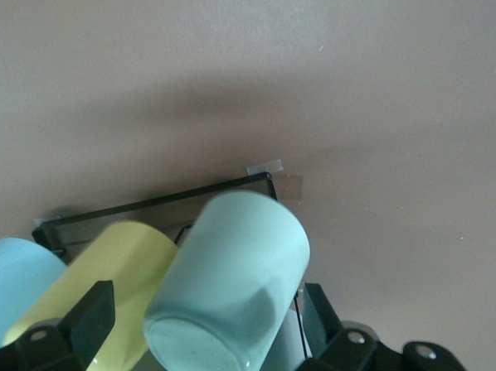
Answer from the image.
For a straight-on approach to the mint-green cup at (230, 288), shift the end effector 10mm to the right and 8mm up.
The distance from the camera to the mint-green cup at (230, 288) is 148mm.
